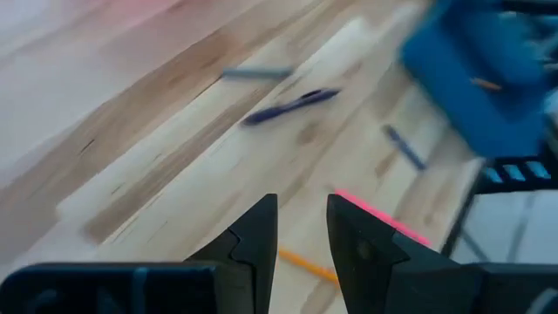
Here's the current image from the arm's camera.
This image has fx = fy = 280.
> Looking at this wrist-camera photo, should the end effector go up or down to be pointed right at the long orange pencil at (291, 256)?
down
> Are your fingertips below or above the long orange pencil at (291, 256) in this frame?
above
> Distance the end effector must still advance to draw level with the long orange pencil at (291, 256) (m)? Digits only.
0.147
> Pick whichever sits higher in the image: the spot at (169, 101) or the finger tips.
the spot at (169, 101)
